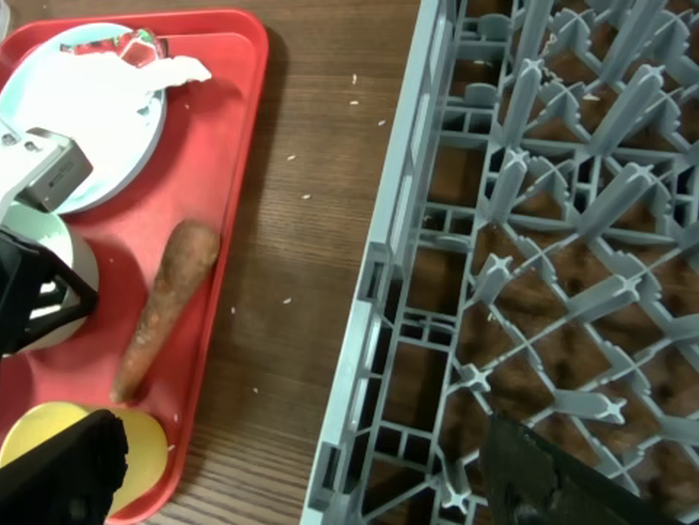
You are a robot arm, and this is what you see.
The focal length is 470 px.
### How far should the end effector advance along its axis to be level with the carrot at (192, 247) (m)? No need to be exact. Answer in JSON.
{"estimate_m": 0.23}

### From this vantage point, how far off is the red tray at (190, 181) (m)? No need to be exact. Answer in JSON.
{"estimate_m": 0.38}

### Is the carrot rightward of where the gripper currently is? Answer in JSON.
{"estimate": false}

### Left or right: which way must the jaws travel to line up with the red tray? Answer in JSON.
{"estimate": "left"}

